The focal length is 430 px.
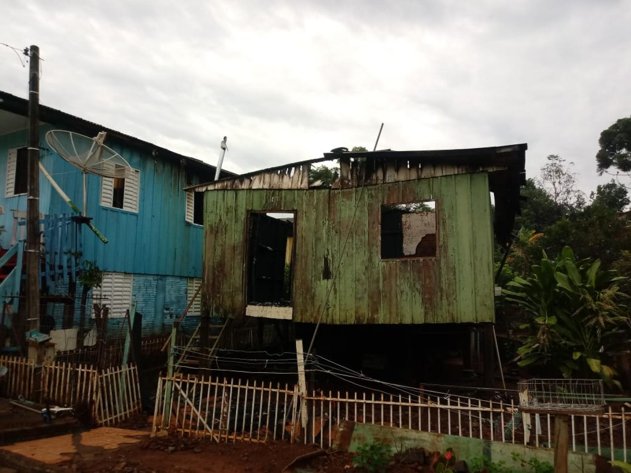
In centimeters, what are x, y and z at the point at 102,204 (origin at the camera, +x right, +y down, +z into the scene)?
(-647, -96, 1304)

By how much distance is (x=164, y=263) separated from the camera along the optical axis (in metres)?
15.1

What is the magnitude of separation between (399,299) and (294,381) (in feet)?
17.4

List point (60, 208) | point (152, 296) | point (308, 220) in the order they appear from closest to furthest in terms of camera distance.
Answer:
point (308, 220) < point (60, 208) < point (152, 296)

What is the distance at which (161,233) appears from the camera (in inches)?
594

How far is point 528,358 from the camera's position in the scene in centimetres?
1019

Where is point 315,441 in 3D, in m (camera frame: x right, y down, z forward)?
(0.00, 3.47, 7.26)

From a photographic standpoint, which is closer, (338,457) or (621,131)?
(338,457)

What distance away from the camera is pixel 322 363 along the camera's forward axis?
13.2 metres

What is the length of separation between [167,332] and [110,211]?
15.1 feet

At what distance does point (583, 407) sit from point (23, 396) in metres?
10.1

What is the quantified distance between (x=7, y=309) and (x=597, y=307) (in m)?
13.5

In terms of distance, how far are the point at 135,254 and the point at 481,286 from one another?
10.7 m

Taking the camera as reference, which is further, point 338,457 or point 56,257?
point 56,257

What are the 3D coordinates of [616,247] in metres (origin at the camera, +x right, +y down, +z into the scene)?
(11.47, 0.42, 16.38)

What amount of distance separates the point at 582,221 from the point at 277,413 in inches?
625

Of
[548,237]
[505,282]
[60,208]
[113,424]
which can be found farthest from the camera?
[505,282]

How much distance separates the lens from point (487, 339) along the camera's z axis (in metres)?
9.16

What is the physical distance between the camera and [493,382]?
9.02 m

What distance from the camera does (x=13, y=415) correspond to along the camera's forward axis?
8.05 meters

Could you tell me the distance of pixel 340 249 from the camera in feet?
32.7

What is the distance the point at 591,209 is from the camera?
59.4 ft

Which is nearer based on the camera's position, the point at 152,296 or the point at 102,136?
the point at 102,136
